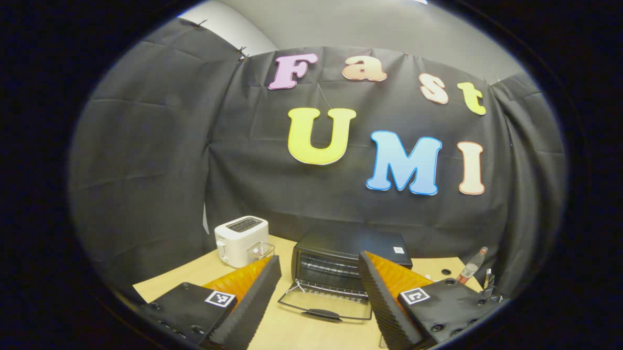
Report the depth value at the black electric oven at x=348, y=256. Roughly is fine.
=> Close to 40 cm.
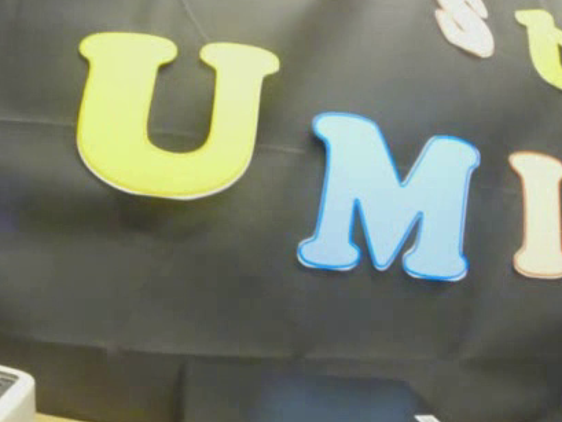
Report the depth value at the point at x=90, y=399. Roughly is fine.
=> Close to 65 cm.
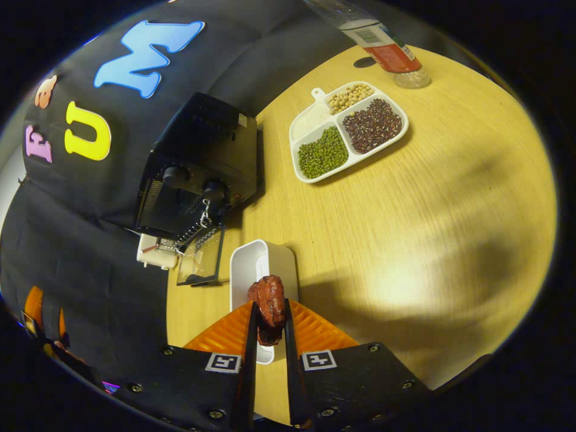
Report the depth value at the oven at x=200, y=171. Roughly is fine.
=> Close to 23 cm.
